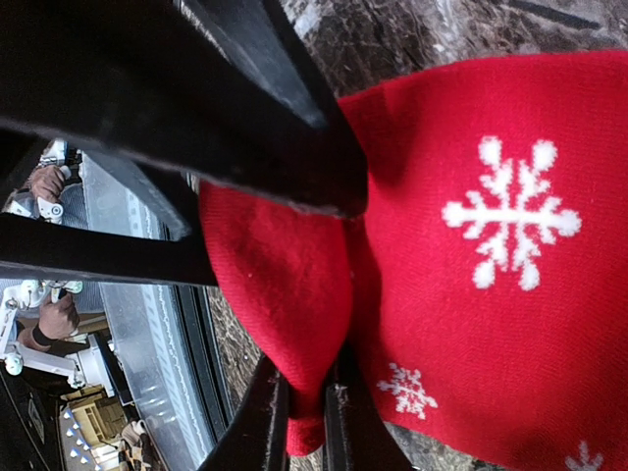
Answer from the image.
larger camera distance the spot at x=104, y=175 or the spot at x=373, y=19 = the spot at x=104, y=175
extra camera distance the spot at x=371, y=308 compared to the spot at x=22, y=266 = 0.024 metres
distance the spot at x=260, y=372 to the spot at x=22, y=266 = 0.052 metres
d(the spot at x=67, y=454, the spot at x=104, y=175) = 4.431 metres
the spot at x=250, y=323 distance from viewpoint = 0.067 metres
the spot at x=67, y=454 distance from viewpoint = 2.721 metres
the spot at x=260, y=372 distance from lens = 0.062 metres
